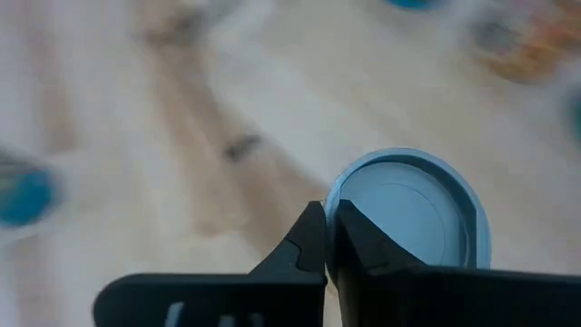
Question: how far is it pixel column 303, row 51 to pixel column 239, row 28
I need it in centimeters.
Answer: approx. 9.2 cm

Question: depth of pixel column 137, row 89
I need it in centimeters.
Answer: approx. 34.7 cm

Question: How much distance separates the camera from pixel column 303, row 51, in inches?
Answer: approx. 14.5 in

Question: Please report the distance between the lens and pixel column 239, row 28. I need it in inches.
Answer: approx. 15.1 in

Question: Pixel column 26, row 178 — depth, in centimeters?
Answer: approx. 30.5 cm

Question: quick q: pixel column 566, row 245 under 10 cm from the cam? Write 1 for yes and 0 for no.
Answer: 0

